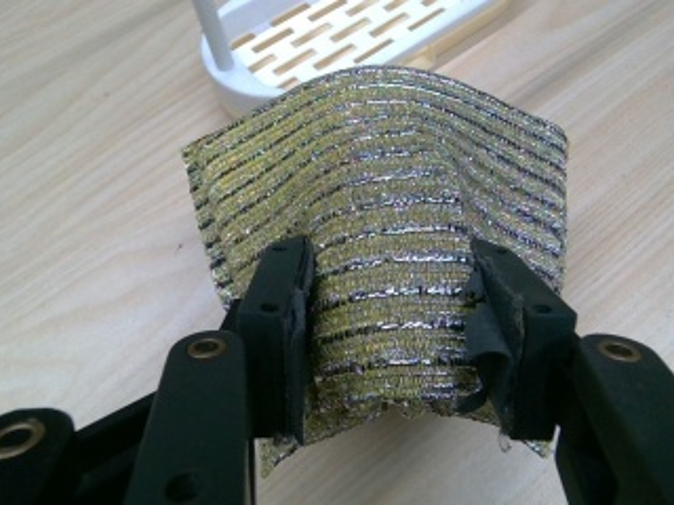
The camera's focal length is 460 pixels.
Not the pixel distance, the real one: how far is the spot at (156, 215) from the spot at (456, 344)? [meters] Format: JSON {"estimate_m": 0.152}
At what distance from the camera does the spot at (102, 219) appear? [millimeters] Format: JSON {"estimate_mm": 197}
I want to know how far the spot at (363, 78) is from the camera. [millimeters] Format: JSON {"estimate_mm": 127}
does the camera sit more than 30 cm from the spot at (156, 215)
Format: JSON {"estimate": false}
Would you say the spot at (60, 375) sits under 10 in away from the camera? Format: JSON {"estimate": true}
